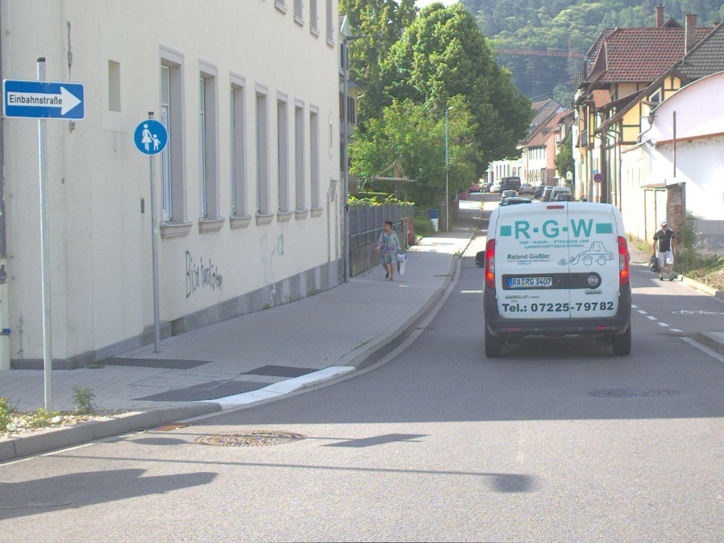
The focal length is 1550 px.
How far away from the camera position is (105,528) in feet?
26.1

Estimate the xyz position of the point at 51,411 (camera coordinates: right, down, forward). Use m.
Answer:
(-2.55, 1.14, 12.75)

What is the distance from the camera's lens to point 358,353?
18294mm

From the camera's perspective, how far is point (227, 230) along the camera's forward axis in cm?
2352

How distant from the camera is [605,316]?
17655 millimetres

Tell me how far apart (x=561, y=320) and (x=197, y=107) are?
6.51 meters

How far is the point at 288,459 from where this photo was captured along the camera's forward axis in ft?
33.9

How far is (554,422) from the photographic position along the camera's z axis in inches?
470

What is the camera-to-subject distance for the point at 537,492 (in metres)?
8.77

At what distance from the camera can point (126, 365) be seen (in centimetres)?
1628

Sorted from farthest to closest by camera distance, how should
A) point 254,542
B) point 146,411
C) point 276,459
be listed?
point 146,411 > point 276,459 > point 254,542

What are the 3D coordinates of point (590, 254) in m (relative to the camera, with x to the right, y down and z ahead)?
(2.61, -0.20, 17.70)

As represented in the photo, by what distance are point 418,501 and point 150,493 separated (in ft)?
5.16

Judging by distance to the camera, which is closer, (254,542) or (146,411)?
(254,542)

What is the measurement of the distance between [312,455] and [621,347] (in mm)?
8414

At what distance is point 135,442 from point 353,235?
2790cm

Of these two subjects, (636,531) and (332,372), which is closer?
(636,531)

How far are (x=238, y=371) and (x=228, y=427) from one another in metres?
4.13

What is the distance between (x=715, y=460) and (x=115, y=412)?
17.0 feet

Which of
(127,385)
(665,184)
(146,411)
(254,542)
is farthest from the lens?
(665,184)

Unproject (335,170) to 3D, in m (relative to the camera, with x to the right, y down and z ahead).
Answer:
(-0.62, -2.32, 36.00)

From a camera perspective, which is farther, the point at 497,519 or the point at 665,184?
the point at 665,184

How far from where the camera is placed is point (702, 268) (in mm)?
44808
